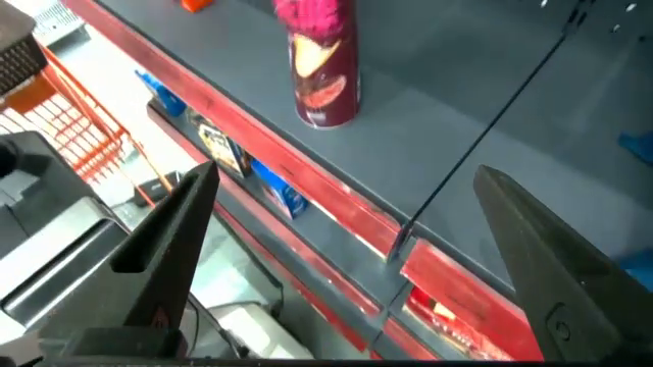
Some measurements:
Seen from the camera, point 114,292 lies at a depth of 71 mm.
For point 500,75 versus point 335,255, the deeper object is point 335,255.
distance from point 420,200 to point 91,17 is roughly 576 mm
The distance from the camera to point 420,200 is 291 mm.
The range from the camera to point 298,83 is 289 mm.
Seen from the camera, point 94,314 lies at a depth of 67 mm.
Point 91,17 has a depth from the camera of 528 mm.
